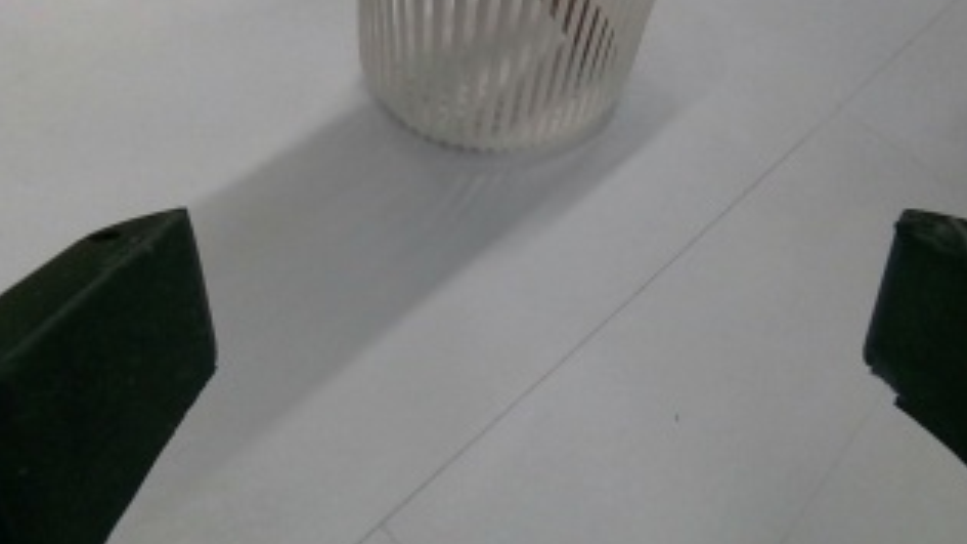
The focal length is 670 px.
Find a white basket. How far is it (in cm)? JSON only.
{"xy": [498, 53], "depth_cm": 23.7}
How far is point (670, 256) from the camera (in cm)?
27.3
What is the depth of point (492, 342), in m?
0.24
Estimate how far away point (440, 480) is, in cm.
21.0
